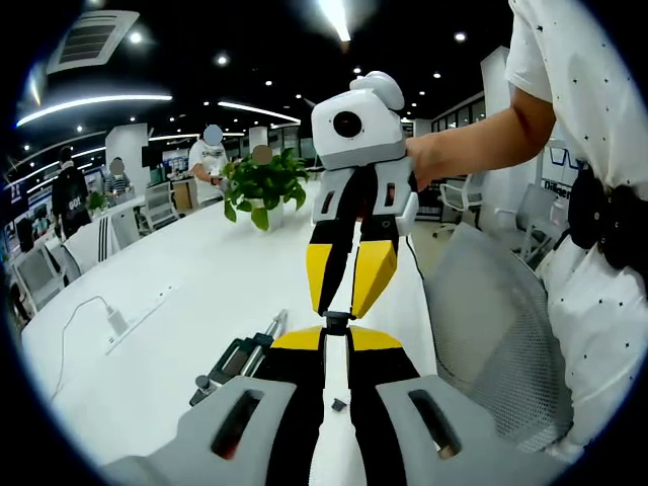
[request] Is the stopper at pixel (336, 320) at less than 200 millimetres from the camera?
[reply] Yes
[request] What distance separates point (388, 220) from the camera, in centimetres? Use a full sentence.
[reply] The camera sees point (388, 220) at a depth of 14.4 centimetres.
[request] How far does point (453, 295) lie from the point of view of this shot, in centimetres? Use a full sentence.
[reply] The z-distance from the camera to point (453, 295) is 32.1 centimetres.
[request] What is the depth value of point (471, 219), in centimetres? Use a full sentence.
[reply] The distance from the camera to point (471, 219) is 246.0 centimetres.
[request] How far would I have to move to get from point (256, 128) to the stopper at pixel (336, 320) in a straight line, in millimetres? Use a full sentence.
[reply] A string stretched from point (256, 128) to the stopper at pixel (336, 320) would measure 6142 millimetres.
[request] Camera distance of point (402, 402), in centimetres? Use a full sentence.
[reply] The camera is separated from point (402, 402) by 4.7 centimetres.
